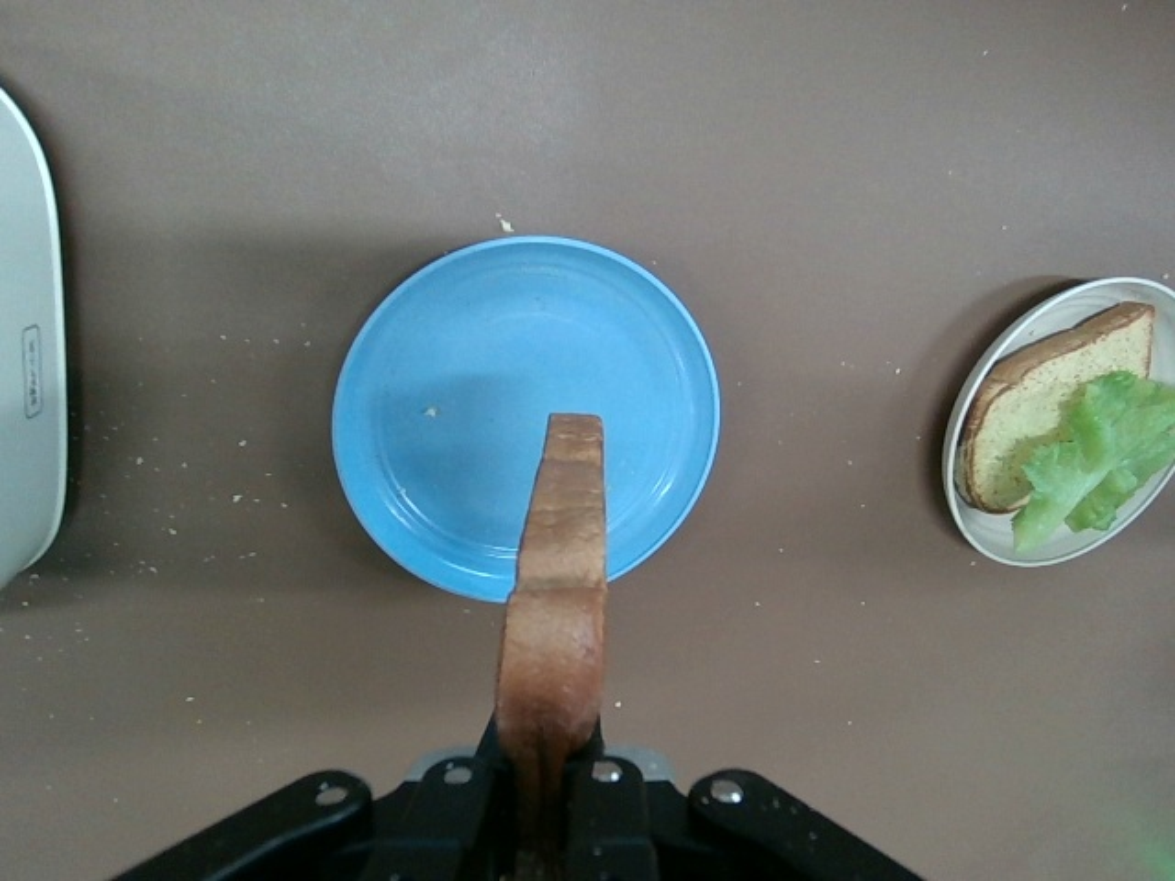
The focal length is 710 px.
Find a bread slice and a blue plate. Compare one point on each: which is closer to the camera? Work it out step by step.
Bread slice: at (1018, 404), depth ≈ 43.2 cm
Blue plate: at (511, 331), depth ≈ 35.9 cm
Comparison: 35.9 < 43.2
Closer to the camera: blue plate
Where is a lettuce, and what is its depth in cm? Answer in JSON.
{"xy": [1115, 435], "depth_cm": 44.4}
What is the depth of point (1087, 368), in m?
0.438
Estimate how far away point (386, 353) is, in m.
0.341
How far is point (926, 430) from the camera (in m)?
0.455
